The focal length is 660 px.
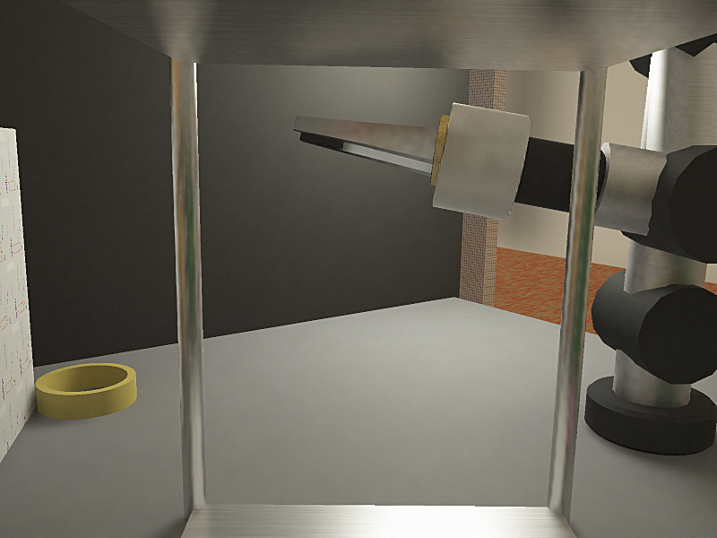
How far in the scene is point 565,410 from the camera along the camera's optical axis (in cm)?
43.4

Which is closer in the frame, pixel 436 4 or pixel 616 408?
pixel 436 4

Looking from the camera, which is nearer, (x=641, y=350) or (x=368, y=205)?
(x=641, y=350)

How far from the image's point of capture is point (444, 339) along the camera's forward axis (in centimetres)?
88.4

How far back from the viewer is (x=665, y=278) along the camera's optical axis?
549 millimetres

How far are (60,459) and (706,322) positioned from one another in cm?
53.8

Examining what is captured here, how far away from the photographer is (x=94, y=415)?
0.610 meters

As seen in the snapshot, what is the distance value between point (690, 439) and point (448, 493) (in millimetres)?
221

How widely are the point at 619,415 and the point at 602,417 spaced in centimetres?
1.8

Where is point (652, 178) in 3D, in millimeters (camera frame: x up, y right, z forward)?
(65, 212, 474)

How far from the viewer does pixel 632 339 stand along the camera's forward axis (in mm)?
551

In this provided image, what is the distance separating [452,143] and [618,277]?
9.44 inches

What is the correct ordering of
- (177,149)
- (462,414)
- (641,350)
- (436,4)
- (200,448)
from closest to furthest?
(436,4)
(177,149)
(200,448)
(641,350)
(462,414)

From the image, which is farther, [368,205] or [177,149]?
[368,205]

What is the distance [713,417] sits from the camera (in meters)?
0.559

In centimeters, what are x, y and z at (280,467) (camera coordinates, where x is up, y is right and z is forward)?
(-15.8, -6.2, 52.2)

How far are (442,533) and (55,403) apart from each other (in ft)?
1.254

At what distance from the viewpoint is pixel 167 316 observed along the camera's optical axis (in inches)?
32.68

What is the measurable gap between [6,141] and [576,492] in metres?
0.542

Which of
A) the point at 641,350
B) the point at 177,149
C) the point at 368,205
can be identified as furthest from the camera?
the point at 368,205

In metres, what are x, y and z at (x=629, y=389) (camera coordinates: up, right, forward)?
(-0.106, 0.239, 0.580)

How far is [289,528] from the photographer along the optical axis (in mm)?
423

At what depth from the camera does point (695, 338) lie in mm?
543
